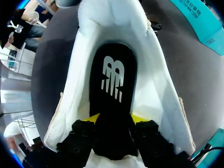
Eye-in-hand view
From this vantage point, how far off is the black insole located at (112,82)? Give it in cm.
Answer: Somewhere near 10.1 centimeters.
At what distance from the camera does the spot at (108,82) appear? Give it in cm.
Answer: That's 10.1 centimeters.
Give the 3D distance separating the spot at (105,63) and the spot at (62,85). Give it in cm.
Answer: Roughly 12.3 centimeters in a straight line.
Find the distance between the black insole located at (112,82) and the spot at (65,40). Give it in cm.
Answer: That's roughly 19.1 centimeters.
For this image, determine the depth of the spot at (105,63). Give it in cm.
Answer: Close to 10.2 centimeters.
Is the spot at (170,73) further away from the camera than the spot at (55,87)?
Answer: Nope
